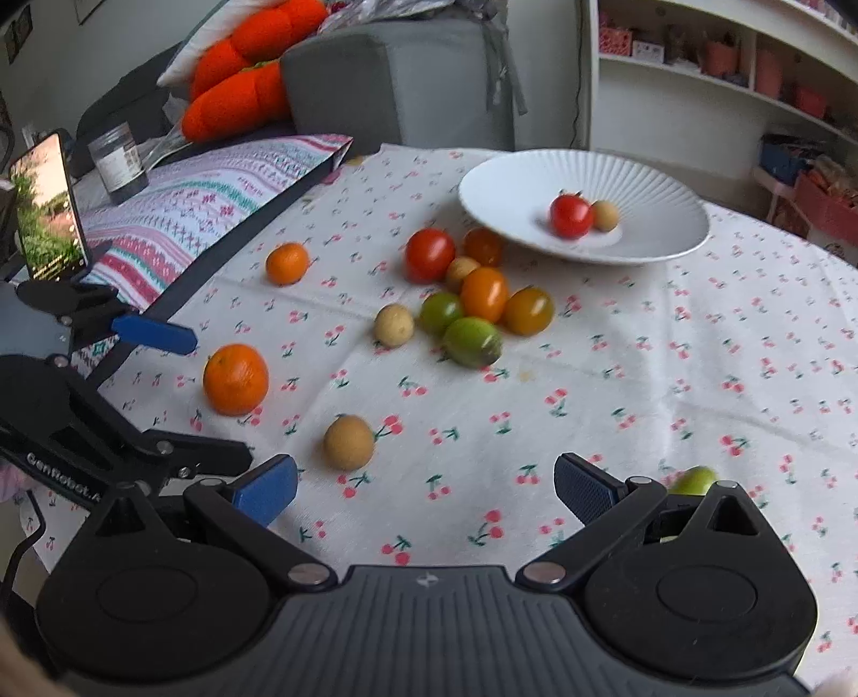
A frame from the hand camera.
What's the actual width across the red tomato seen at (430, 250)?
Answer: around 36 millimetres
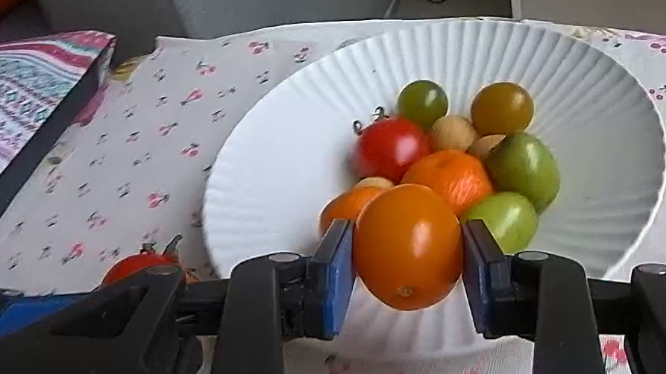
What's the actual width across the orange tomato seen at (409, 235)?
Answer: around 28 millimetres
